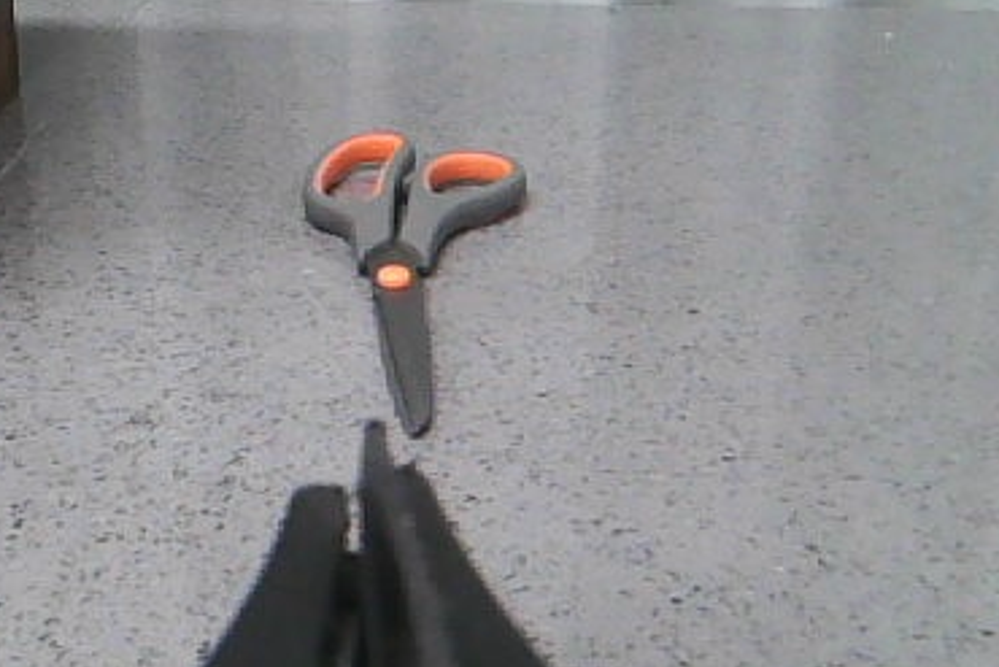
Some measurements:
Should the hand be moved left or right to match up with the scissors at [409, 236]? Answer in JSON.
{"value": "right"}
How far does the scissors at [409, 236] lie from the point of view of this shot, in mm? Answer in JSON.
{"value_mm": 427}
